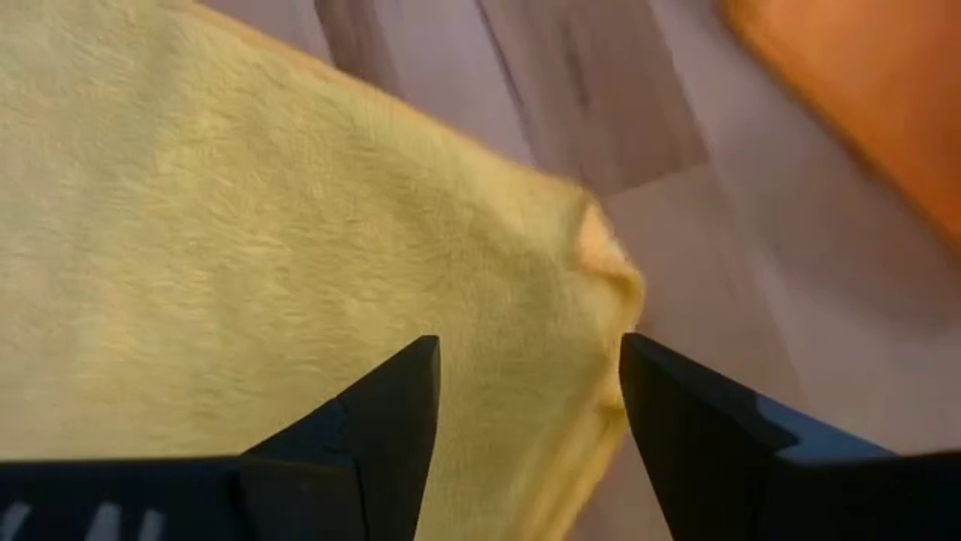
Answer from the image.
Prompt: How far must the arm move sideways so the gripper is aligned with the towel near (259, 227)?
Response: left by 7.6 cm

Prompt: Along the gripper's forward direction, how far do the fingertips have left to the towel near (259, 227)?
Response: 3.8 cm

